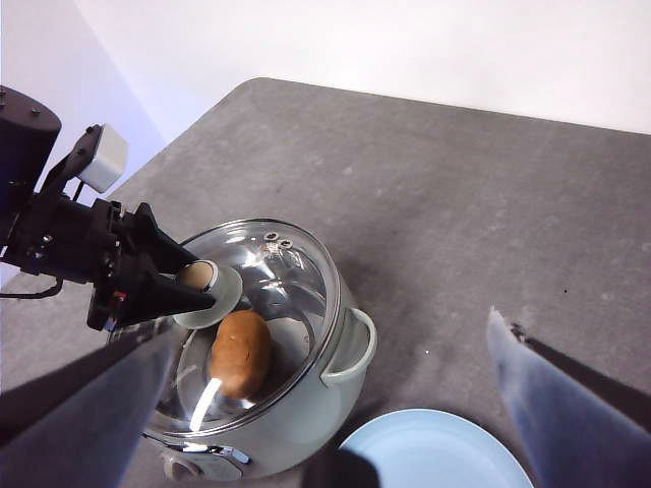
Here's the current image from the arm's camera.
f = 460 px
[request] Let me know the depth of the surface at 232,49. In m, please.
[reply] 1.024 m
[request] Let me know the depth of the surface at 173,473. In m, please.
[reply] 0.404 m
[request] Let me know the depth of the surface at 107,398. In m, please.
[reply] 0.096 m
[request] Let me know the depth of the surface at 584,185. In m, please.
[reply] 0.595 m
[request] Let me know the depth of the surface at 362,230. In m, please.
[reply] 0.654 m
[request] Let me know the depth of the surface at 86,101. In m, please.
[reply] 1.352 m
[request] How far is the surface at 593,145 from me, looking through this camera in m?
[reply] 0.635 m
